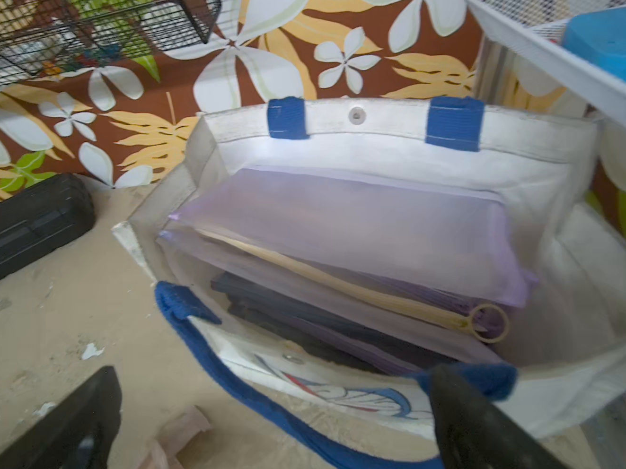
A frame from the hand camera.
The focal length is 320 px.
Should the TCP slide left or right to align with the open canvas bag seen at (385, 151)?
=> right
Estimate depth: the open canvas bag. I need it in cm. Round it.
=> 29
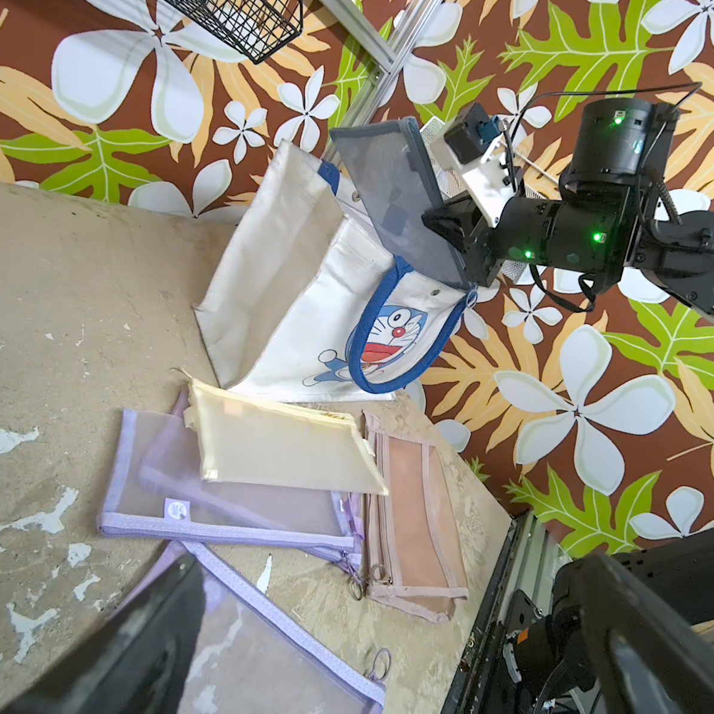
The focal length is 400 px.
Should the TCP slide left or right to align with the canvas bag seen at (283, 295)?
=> left
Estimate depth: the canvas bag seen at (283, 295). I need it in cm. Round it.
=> 43
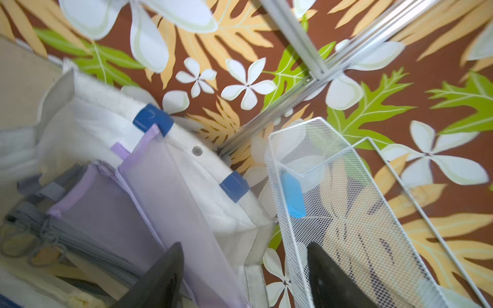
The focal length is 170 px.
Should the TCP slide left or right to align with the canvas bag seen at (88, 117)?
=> left
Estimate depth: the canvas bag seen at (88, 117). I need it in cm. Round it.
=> 19
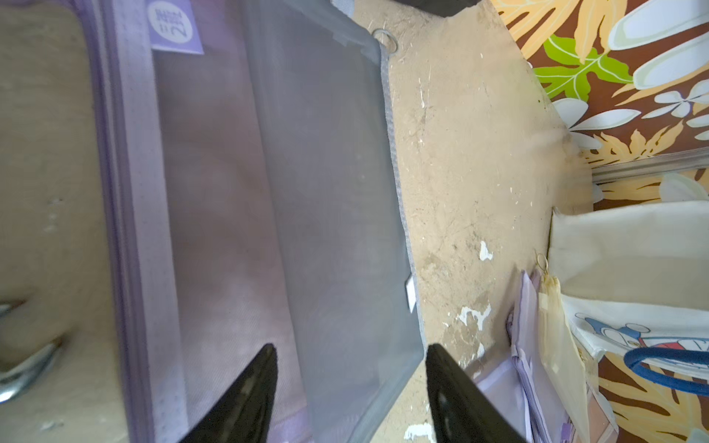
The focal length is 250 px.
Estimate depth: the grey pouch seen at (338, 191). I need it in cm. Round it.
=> 16
